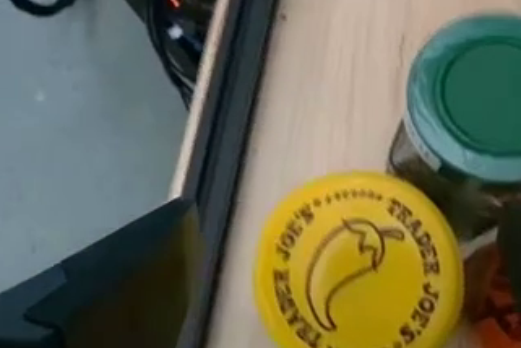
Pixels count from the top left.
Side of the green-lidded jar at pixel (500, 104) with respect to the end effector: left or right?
Right
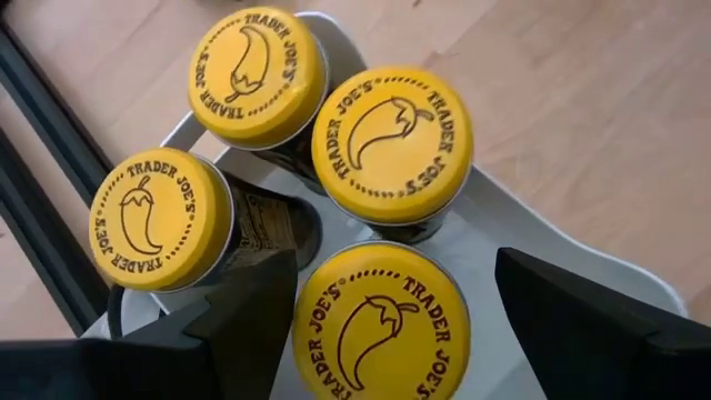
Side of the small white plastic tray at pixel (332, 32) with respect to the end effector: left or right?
Left
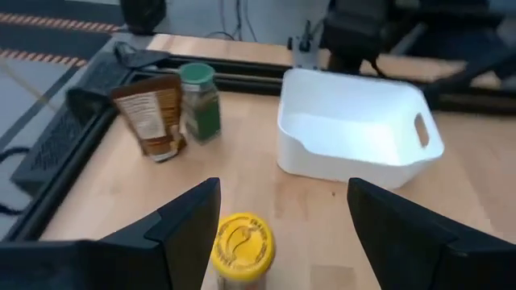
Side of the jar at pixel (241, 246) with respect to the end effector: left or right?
Left
